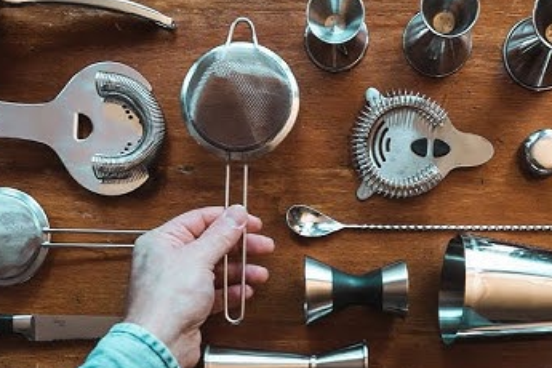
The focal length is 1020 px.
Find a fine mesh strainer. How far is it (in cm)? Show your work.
Position in the image: (239, 114)
Opposite edges: (232, 322), (242, 18)
Apparent size = √((242 - 232)² + (322 - 18)²) = 304 px
Real size ≈ 21.6 cm
Depth = focal length × real size / apparent size = 1020 × 21.6 / 304 = 72.5 cm
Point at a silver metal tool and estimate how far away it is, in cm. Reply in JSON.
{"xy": [327, 224], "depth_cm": 74.7}
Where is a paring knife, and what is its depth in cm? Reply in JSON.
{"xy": [0, 325], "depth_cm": 73.9}
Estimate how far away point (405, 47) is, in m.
0.75
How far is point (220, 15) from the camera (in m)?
0.76
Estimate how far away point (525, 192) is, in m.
0.76
